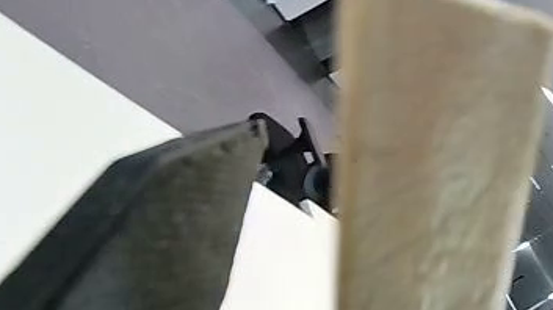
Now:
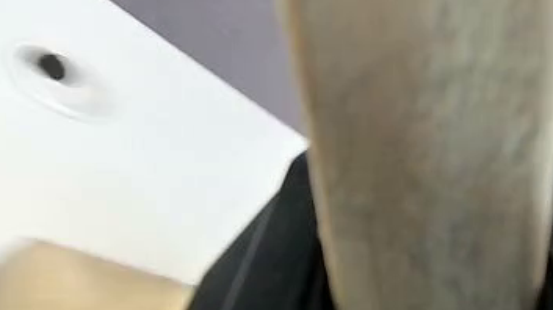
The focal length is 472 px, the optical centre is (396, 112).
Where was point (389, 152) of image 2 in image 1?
moved
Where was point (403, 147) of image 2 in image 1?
moved
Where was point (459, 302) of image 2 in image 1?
moved
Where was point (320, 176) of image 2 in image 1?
moved
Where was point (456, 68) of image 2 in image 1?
moved
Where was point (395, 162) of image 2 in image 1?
moved
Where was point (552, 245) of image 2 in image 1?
on the gripper
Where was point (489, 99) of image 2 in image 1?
moved
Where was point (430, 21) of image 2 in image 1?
moved
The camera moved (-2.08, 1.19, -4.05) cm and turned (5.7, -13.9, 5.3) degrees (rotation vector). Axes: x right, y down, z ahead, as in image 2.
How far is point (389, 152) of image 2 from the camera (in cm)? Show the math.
In image 1: it moved, so can't triangulate
Depth ≈ 5.2 cm
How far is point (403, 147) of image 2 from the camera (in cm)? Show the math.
In image 1: it moved, so can't triangulate
Depth ≈ 5.2 cm
